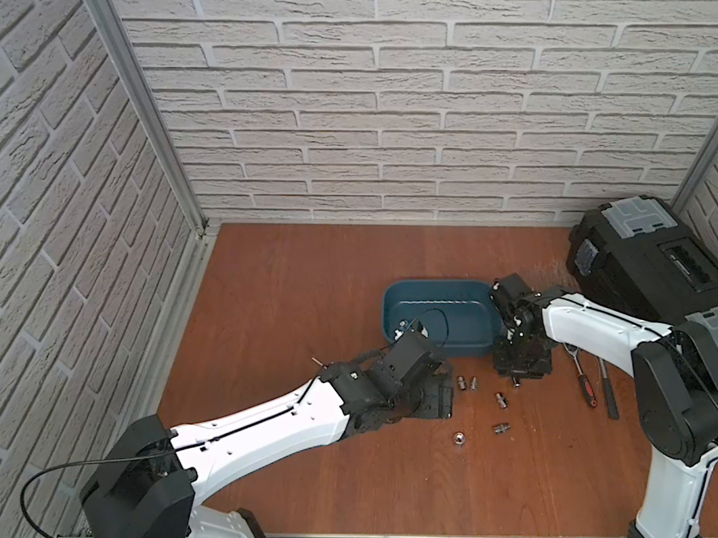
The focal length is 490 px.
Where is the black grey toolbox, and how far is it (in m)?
(632, 257), 0.948 m
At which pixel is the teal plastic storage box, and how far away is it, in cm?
(467, 313), 107.8 cm
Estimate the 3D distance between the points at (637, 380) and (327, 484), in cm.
55.2
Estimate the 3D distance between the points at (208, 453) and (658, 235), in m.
0.894
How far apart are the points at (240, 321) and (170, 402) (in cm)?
20.8
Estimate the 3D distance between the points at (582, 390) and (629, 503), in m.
0.205
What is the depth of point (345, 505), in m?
0.824
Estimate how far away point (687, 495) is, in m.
0.579
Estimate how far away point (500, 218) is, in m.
1.259
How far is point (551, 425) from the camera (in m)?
0.910
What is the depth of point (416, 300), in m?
1.079
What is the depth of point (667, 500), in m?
0.598
